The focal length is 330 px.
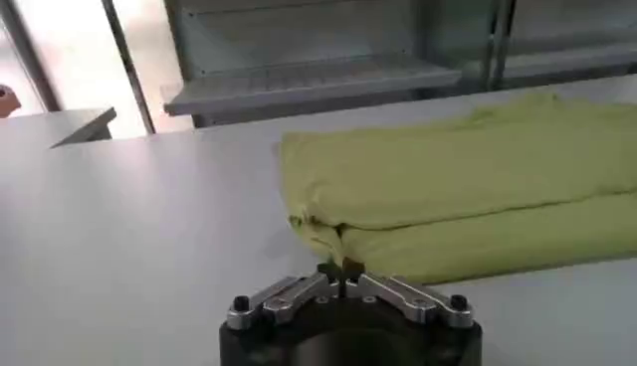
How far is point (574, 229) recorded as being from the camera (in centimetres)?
24.2

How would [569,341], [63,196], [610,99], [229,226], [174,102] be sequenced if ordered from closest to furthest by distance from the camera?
[569,341] < [229,226] < [63,196] < [610,99] < [174,102]

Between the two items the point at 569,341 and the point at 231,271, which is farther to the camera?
the point at 231,271

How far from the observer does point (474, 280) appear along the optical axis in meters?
0.212

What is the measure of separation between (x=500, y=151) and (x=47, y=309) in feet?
1.390

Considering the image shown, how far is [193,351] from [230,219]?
0.421ft

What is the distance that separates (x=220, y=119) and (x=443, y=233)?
4.013 ft

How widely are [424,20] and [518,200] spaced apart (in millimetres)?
1151

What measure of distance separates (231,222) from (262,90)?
2.573 feet

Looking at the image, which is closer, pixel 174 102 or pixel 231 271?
pixel 231 271

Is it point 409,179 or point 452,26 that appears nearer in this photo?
point 409,179

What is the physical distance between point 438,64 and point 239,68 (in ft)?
2.429

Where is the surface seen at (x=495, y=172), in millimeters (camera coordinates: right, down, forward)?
(171, -14, 318)

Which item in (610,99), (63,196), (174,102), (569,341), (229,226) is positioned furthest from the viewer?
(174,102)

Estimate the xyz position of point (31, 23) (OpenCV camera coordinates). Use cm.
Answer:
(-118.4, -67.2, 134.5)

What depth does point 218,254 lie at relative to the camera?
10.01 inches

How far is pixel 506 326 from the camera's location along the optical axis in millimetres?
181

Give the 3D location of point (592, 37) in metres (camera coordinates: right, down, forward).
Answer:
(1.100, -0.603, 1.314)

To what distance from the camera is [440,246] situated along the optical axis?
9.27 inches

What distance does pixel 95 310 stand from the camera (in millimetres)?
214

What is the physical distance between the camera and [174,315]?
0.205 meters

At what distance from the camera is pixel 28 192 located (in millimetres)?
376

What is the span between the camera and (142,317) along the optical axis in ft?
0.675
